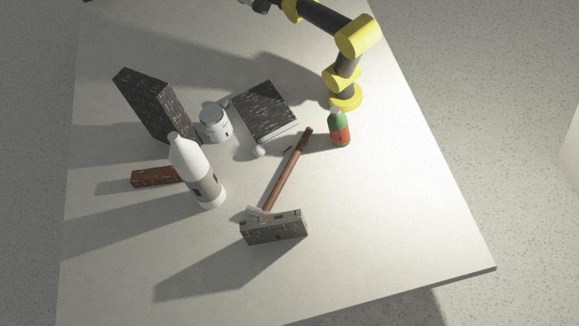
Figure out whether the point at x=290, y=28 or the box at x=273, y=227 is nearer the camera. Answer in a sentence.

The box at x=273, y=227 is nearer.

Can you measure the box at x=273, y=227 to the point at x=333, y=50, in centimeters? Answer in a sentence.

It's about 76 cm.

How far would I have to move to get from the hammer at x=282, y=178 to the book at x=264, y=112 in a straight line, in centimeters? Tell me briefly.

Best guess: 28 cm.

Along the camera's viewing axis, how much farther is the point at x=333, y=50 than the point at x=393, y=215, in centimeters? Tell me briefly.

About 41 cm.

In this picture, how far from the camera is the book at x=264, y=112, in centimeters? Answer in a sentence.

It's 167 cm away.

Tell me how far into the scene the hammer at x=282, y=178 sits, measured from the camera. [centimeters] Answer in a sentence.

It's roughly 151 cm from the lens.

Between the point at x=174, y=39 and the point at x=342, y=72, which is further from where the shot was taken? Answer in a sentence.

It's the point at x=174, y=39.

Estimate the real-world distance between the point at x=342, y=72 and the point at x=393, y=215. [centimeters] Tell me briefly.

Close to 44 cm.

